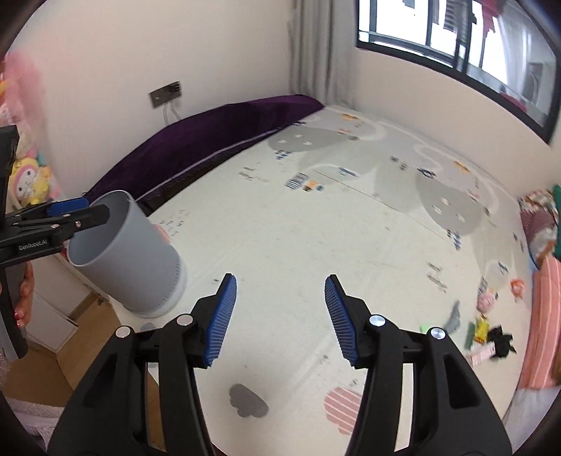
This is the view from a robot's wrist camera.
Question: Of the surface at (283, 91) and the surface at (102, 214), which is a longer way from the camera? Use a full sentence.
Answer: Of the surface at (283, 91) and the surface at (102, 214), the more distant from the viewpoint is the surface at (283, 91).

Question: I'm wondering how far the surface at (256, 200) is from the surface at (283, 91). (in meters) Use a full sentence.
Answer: A straight line from the surface at (283, 91) to the surface at (256, 200) would be 1.131 metres long.

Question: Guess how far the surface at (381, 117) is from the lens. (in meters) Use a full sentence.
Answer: Measured from the camera, the surface at (381, 117) is 1.259 metres away.

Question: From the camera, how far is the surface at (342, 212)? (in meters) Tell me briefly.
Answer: The depth of the surface at (342, 212) is 0.708 metres.

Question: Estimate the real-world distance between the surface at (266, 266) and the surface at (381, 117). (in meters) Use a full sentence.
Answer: From the surface at (266, 266) to the surface at (381, 117) it is 1.325 metres.

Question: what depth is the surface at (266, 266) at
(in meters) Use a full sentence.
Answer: From the viewpoint of this photo, the surface at (266, 266) is 0.604 metres away.

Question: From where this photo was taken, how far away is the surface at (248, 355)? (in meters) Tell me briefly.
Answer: The depth at the surface at (248, 355) is 0.448 metres.

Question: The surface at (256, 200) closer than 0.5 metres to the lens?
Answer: no

